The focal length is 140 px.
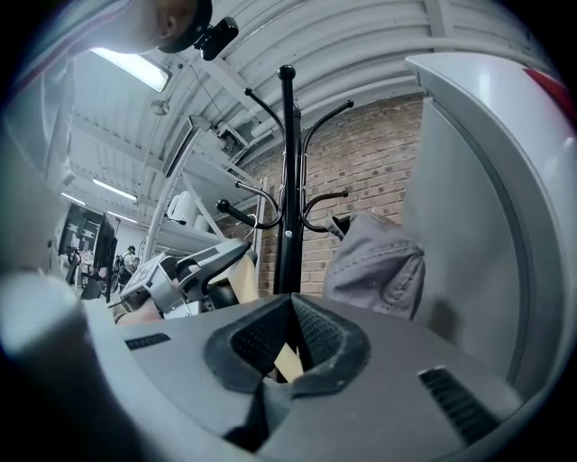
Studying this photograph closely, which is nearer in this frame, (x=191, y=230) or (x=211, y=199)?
(x=191, y=230)

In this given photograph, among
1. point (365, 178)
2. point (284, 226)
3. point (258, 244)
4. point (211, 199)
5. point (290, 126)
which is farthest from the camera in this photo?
point (211, 199)

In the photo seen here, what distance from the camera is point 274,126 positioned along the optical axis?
1.080 meters

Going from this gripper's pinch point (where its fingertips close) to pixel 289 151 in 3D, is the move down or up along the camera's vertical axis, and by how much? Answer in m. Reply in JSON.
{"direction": "up", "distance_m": 0.177}

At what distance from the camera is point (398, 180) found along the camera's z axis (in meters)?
0.594

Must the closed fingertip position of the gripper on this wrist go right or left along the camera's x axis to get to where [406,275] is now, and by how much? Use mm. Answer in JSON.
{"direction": "right", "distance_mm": 122}

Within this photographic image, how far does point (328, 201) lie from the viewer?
2.609 feet

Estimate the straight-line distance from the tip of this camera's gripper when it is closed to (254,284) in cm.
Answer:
7.1

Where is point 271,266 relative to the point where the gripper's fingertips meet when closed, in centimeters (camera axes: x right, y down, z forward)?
(-10.9, 20.6, 78.0)

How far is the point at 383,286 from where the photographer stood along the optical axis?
0.120 metres

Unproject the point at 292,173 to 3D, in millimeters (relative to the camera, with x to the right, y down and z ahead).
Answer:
(6, -99, 240)

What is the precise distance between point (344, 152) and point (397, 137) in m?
0.365

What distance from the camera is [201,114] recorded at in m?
1.183

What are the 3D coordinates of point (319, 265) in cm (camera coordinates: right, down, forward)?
(16.4, 20.5, 71.3)

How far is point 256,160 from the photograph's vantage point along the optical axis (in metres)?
1.462

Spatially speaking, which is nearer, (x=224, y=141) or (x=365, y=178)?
(x=365, y=178)

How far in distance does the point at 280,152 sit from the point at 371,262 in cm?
137.5

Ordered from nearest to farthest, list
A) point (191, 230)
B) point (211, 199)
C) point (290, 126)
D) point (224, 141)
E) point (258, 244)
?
1. point (290, 126)
2. point (191, 230)
3. point (258, 244)
4. point (211, 199)
5. point (224, 141)

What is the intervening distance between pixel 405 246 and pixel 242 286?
19.3 cm

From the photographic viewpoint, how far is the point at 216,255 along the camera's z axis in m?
0.161

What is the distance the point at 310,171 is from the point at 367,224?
90.1 centimetres

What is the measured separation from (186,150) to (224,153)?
1.028 m

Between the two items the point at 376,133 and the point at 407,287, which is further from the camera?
the point at 376,133

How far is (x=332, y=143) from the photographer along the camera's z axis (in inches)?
36.05

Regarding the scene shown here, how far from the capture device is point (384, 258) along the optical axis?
0.380ft

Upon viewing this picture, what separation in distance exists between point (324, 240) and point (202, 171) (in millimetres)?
900

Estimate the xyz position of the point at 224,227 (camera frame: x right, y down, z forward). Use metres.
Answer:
(-0.704, 0.001, 1.392)
